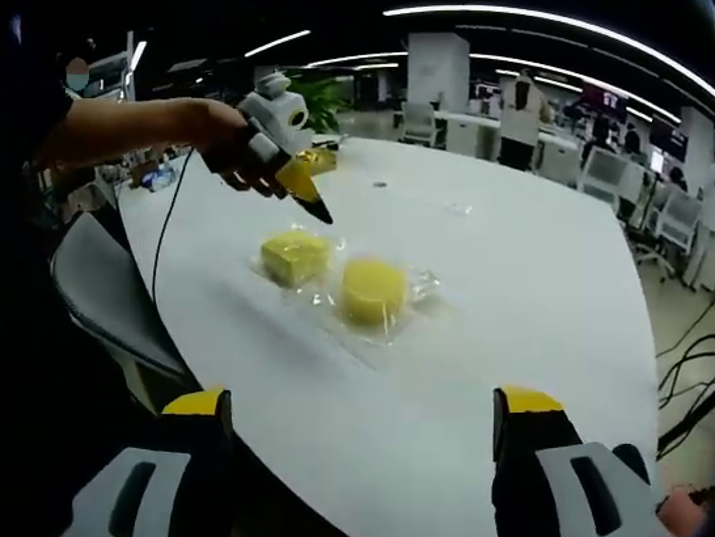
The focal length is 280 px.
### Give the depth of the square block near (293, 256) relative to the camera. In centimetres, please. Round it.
38 centimetres

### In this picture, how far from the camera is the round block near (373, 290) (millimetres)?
318 millimetres

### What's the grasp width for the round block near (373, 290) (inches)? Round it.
3 inches

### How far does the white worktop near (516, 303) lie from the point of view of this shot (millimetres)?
344 millimetres

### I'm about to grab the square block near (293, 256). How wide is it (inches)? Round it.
4 inches

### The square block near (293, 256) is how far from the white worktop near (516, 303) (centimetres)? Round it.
32 centimetres

